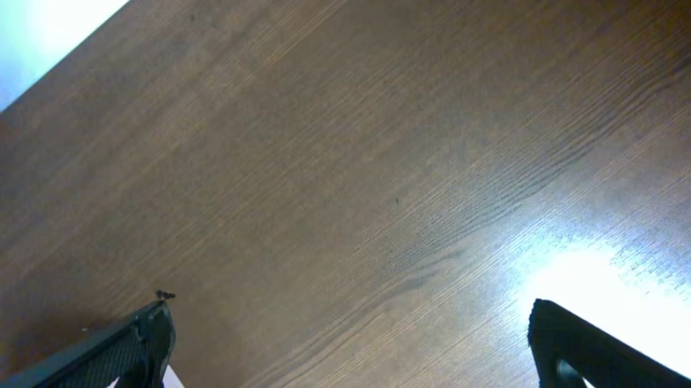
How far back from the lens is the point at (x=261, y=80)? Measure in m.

~0.366 metres

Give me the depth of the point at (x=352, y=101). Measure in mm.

~363 millimetres

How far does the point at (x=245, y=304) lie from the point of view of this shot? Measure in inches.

~14.6 inches

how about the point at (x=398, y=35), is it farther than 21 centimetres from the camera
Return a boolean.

True

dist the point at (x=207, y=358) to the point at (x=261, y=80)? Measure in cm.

~30.2 centimetres

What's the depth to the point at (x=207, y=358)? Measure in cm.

~37.4 centimetres

